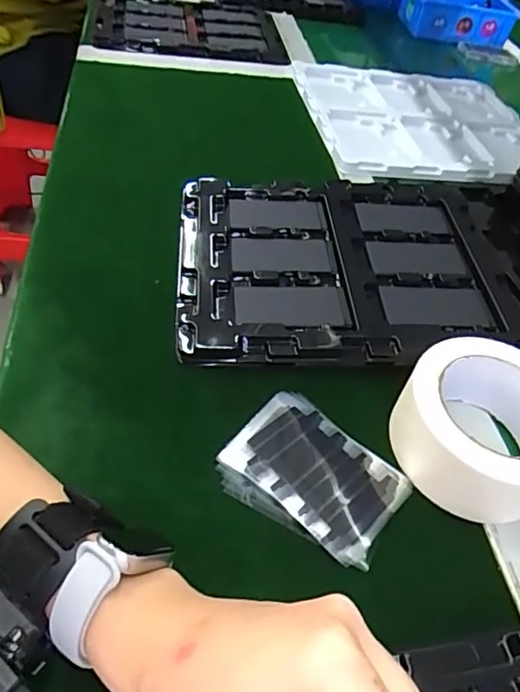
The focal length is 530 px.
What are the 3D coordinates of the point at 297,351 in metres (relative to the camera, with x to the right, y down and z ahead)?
(0.028, 0.004, 0.403)

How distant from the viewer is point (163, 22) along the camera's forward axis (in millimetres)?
874

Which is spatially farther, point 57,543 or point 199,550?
point 199,550

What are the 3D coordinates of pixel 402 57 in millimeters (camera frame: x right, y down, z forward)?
(314, -636, 1163)

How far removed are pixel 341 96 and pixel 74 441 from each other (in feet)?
2.206

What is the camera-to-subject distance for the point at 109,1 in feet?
3.001

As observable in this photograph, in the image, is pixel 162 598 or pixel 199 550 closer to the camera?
pixel 162 598

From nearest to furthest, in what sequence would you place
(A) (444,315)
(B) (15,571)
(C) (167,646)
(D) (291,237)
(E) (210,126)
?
(C) (167,646)
(B) (15,571)
(A) (444,315)
(D) (291,237)
(E) (210,126)

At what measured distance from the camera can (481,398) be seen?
39.5cm

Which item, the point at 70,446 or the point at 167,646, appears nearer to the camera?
the point at 167,646

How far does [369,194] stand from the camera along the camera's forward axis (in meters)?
0.554

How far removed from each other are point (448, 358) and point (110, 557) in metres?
0.252

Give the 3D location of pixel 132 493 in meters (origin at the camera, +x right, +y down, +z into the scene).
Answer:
(-0.076, 0.089, 0.325)

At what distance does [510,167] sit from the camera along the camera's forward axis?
666 mm

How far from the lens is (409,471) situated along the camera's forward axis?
354 millimetres

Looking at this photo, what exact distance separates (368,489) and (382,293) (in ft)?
0.584

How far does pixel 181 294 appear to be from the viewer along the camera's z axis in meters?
0.439

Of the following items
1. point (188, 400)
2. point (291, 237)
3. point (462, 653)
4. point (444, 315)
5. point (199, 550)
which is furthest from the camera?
point (291, 237)

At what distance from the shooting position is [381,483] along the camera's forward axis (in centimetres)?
34.6

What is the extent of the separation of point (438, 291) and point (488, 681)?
298mm

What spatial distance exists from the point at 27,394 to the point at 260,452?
16.2 cm

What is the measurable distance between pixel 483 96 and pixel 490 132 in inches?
5.73

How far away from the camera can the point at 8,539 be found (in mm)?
229
